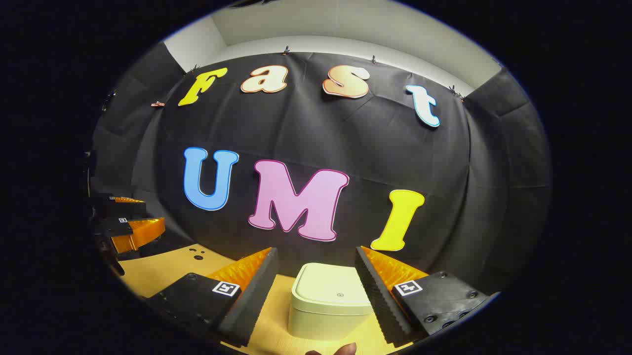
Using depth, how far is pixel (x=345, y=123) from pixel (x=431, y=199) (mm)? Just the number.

491

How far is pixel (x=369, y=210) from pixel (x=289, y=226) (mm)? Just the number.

301

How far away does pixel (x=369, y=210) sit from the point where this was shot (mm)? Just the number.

543

